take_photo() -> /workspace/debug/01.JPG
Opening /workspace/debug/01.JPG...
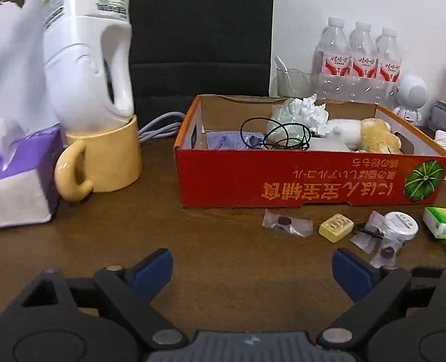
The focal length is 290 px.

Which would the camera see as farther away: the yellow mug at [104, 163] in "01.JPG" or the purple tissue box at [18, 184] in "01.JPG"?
the yellow mug
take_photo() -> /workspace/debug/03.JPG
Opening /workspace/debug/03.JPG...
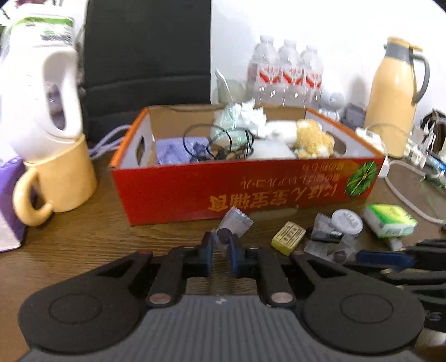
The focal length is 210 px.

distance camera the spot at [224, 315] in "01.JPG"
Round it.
0.20 meters
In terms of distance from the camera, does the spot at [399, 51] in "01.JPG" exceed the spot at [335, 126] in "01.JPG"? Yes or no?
yes
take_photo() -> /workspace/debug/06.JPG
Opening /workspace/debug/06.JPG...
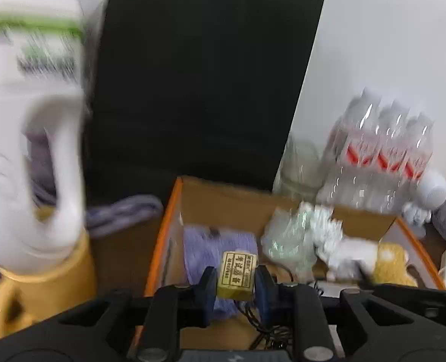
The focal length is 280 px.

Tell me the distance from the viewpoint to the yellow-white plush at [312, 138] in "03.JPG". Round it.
0.31 meters
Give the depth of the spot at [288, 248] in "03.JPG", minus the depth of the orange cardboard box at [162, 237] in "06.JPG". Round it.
-0.08 meters
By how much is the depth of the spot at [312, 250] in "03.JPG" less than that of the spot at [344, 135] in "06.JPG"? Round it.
0.24 meters
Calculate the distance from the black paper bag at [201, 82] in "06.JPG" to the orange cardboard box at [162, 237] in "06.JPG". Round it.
0.18 meters
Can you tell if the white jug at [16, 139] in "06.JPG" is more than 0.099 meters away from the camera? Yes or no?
yes
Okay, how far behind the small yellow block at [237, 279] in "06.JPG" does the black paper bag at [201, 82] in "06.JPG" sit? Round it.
0.18 meters
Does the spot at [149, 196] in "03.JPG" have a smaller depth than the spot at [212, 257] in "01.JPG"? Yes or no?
yes
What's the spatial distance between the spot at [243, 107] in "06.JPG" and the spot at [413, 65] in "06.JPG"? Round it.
0.33 meters
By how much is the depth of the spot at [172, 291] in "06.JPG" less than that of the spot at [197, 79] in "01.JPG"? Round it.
0.39 meters
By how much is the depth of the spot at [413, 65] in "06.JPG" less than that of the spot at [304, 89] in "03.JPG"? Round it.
0.07 meters
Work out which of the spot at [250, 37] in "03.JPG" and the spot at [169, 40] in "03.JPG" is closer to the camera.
the spot at [169, 40] in "03.JPG"
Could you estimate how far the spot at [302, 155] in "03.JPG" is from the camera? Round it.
0.29 meters
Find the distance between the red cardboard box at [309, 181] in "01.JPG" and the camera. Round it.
0.29 meters
